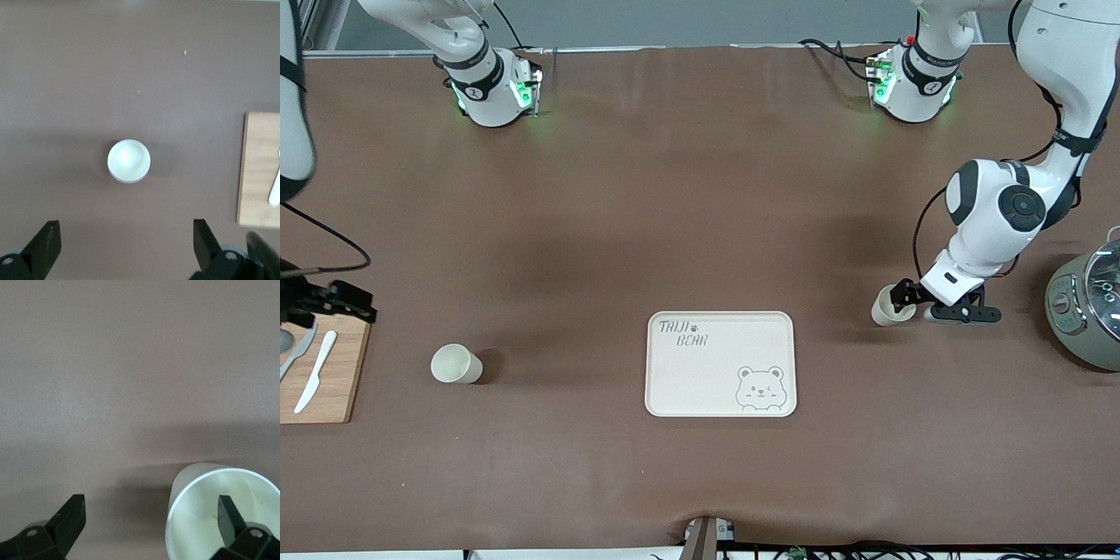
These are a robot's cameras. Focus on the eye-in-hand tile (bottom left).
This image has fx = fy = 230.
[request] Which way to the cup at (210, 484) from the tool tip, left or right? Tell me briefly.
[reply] Right, as far as I can tell.
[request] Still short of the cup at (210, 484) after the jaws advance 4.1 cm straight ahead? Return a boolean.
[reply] true
